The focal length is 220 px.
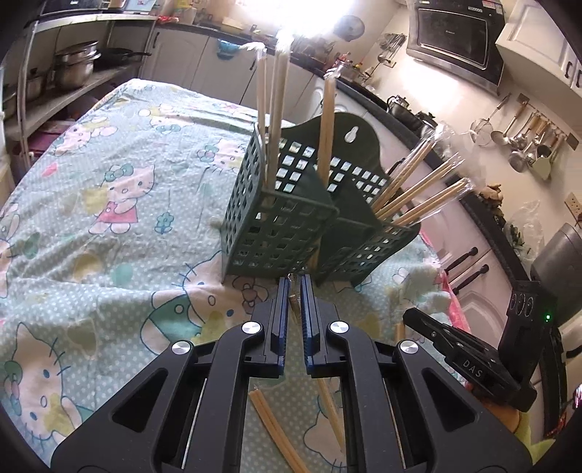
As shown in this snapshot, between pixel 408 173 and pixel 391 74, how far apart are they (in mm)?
1854

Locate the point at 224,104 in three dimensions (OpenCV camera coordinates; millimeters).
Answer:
(-162, -314, 474)

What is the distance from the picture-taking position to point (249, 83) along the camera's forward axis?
1.356 metres

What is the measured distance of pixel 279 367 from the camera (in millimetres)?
65

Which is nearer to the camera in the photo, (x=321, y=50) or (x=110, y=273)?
(x=110, y=273)

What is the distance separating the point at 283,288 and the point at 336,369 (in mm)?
50

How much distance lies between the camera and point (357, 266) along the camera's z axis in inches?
9.49

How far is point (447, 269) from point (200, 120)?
67.9 centimetres

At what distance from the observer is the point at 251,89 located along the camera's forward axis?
1394 mm

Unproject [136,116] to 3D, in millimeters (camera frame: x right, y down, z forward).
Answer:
(-276, -208, 293)

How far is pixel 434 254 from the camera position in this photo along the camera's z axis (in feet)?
1.454

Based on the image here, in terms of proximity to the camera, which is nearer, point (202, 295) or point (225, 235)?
point (202, 295)

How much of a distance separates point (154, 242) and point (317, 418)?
217 mm

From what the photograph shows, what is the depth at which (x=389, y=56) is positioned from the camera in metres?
1.390

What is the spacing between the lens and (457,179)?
47.7cm

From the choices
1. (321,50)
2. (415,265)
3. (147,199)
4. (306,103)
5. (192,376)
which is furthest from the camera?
(321,50)

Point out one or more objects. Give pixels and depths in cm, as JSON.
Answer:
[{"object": "counter", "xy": [377, 108], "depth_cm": 78.3}]

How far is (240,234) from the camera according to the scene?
0.520 feet
